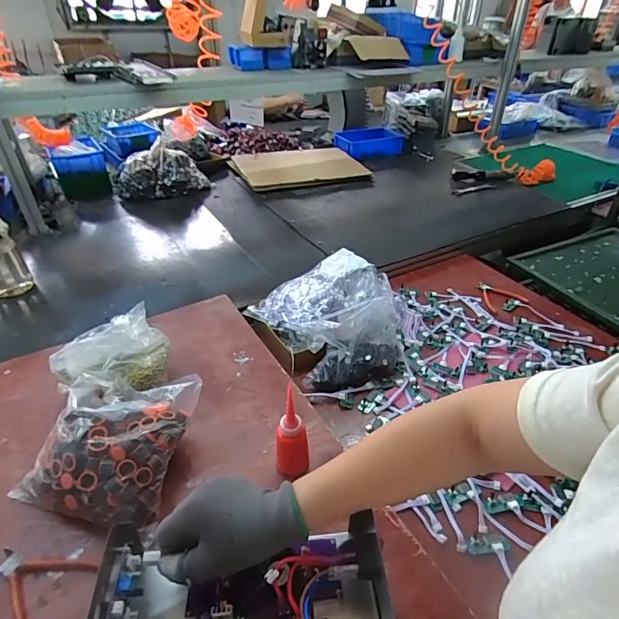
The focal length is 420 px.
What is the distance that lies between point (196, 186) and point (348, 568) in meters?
1.478

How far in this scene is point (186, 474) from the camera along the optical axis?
618mm

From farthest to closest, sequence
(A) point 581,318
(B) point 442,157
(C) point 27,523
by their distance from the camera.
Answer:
1. (B) point 442,157
2. (A) point 581,318
3. (C) point 27,523

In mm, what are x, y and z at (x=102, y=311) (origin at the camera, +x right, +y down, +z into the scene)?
(-490, 7, 1025)

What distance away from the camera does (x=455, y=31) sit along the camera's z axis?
1.926 m

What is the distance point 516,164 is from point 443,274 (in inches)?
35.85

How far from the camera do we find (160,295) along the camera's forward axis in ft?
3.599

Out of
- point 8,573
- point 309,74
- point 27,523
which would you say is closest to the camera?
point 8,573

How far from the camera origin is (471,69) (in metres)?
1.925

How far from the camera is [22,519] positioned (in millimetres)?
566

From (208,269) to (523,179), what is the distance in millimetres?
1403

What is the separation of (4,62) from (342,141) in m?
1.246

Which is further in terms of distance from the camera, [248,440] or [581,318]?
[581,318]

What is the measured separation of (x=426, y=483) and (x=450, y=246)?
110.0 centimetres

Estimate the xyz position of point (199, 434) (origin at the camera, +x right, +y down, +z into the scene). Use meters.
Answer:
(-0.173, 0.198, 0.668)

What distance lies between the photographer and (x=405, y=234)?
54.87 inches

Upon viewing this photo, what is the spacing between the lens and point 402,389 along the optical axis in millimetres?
855

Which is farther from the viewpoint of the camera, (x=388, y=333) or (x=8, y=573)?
(x=388, y=333)

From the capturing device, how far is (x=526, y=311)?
42.36 inches

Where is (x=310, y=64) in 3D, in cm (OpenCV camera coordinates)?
(0.8, -88.9, 157.7)

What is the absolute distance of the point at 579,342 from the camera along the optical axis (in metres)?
0.988

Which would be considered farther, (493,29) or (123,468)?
(493,29)

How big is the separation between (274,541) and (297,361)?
547 mm
